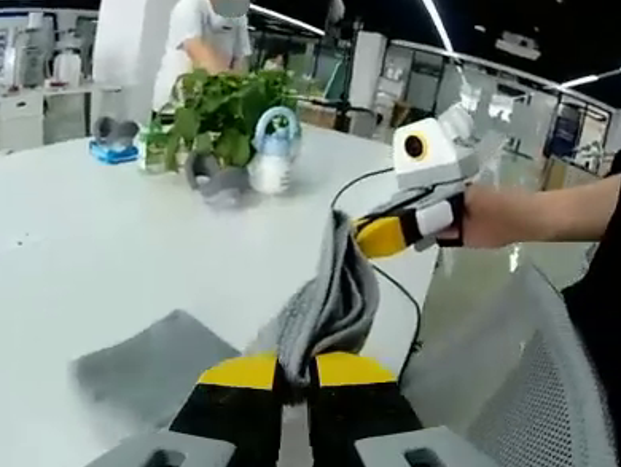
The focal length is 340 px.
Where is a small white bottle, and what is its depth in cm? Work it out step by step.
Location: (274, 145)
Edge pixels: (274, 194), (278, 108)
Span in the image = √((278 - 274)² + (194 - 108)²) = 86 px
Real span ≈ 20.5 cm
Distance from the camera = focal length · real span / span in the image = 340 · 20.5 / 86 = 81.0 cm
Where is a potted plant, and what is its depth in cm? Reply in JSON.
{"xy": [214, 121], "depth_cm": 75.6}
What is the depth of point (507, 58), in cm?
479.9
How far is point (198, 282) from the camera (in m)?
0.458
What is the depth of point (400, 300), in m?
0.502
